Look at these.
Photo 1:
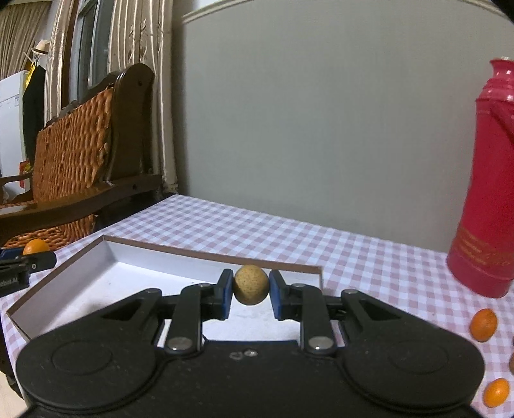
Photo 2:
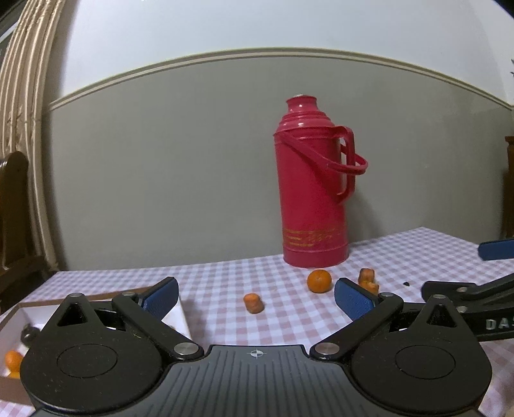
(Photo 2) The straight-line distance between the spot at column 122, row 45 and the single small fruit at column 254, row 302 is 840 millimeters.
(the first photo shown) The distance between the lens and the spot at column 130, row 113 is 564 millimeters.
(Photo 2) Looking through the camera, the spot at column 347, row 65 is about 570 millimeters away.
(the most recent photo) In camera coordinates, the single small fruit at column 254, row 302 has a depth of 345 millimeters.
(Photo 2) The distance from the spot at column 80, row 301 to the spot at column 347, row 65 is 784 millimeters.
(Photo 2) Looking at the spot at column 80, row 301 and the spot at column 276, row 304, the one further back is the spot at column 276, row 304.
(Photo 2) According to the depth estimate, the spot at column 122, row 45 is 531 millimeters from the camera.
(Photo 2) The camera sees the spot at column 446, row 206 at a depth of 661 millimeters.
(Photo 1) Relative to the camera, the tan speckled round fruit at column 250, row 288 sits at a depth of 126 millimeters.
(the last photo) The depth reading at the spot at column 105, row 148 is 564 millimeters.
